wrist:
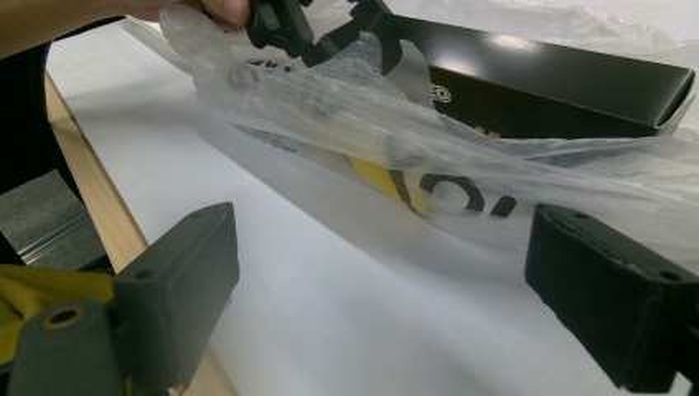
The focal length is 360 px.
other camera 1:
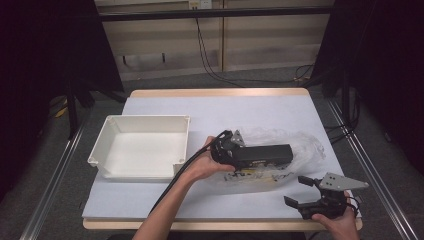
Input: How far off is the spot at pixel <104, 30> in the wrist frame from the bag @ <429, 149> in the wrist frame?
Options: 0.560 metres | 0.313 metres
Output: 0.560 metres
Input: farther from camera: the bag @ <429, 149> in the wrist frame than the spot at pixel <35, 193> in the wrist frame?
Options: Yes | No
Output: No
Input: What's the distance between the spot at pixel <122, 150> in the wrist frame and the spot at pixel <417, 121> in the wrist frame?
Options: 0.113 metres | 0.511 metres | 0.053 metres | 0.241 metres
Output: 0.241 metres
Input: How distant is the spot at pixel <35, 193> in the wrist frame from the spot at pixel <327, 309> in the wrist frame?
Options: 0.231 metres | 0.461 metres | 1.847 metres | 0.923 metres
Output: 1.847 metres
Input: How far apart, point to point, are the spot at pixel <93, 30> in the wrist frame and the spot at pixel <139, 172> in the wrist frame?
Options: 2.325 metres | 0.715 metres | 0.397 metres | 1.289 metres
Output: 0.397 metres
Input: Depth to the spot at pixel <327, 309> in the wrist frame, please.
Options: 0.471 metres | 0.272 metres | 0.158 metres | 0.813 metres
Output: 0.158 metres
